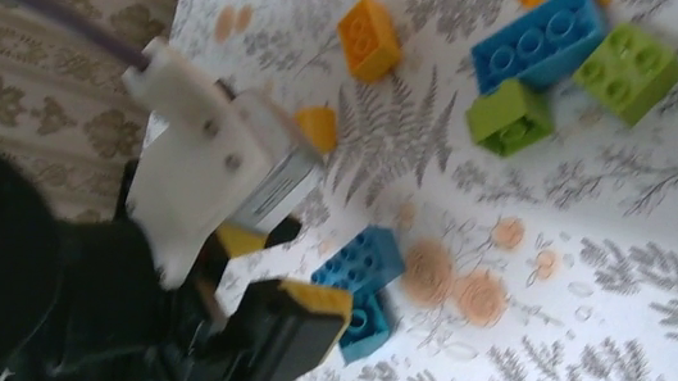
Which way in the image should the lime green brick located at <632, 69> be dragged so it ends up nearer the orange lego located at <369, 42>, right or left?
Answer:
left
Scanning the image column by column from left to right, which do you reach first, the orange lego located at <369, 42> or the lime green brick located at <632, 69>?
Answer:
the orange lego
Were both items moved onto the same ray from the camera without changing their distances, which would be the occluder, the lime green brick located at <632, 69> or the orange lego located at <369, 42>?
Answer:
the lime green brick
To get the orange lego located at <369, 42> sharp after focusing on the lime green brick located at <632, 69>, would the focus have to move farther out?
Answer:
yes
